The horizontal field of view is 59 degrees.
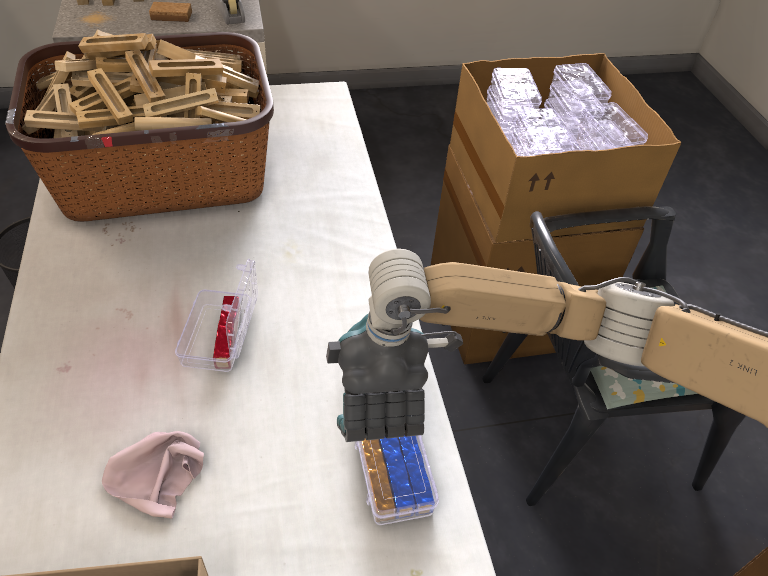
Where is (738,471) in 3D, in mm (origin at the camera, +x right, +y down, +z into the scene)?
(1076, 557, 2054)

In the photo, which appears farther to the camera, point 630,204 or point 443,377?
point 443,377

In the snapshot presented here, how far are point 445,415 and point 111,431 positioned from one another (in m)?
0.596

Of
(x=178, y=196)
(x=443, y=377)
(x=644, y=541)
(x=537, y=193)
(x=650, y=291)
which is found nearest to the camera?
(x=650, y=291)

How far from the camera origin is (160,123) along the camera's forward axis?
1391 millimetres

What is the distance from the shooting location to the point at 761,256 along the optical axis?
8.943 feet

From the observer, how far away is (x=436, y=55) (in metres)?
3.375

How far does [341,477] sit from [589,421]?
0.774 metres

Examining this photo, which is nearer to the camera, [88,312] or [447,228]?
[88,312]

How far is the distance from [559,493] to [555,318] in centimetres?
125.3

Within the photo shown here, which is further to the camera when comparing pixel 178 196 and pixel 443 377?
pixel 443 377

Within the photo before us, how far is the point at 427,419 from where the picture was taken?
1.243 metres

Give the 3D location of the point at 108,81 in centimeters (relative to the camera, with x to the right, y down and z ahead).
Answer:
(-58.3, -43.7, 143.1)

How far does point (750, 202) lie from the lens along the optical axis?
116.64 inches

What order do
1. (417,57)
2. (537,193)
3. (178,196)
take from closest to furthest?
(178,196)
(537,193)
(417,57)

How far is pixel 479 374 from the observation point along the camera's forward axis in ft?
7.369

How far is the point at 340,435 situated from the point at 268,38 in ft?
8.006

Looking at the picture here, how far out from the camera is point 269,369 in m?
1.299

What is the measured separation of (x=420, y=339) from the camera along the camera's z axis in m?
0.930

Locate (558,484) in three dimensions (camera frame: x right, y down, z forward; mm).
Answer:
(513, 578, 1991)

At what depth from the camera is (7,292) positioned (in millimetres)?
2370

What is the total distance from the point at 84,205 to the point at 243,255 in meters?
0.370

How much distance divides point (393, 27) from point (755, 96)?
5.892 feet
